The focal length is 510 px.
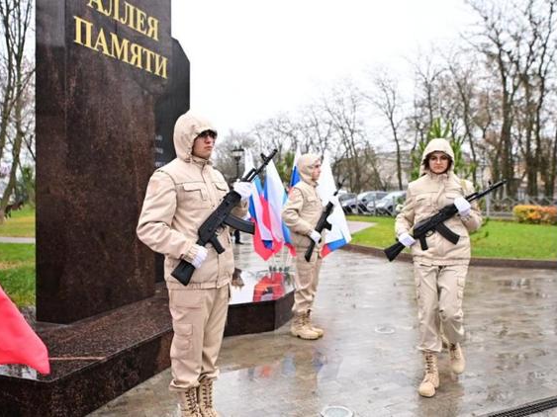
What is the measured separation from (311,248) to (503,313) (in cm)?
332

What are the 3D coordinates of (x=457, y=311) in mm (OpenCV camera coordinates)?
(1529, 883, 4335)

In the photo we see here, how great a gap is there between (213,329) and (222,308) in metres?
0.16

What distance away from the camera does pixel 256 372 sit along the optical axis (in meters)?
4.85

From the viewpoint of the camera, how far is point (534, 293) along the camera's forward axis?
28.4 feet

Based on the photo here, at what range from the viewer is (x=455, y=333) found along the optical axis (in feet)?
14.5

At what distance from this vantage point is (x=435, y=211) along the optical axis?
454 cm

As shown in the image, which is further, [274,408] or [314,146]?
[314,146]

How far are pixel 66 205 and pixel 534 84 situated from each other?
107 feet

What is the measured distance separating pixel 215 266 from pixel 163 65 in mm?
4274

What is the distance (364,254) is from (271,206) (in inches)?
317

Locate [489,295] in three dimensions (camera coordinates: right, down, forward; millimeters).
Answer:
(3585, 1490, 8629)

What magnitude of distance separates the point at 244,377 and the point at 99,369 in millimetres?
1314

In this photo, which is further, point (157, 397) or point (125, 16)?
point (125, 16)

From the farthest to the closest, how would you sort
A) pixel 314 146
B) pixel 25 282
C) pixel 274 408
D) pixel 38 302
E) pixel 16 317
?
1. pixel 314 146
2. pixel 25 282
3. pixel 38 302
4. pixel 274 408
5. pixel 16 317

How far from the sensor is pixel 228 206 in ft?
11.9

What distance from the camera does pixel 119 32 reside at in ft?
19.8

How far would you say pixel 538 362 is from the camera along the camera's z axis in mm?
5078

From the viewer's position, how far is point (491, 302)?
26.4ft

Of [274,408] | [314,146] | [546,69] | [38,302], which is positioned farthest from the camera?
[314,146]

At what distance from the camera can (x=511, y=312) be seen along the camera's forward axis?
24.0 ft

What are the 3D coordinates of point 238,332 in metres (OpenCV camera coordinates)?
(-0.47, 1.48, 6.11)
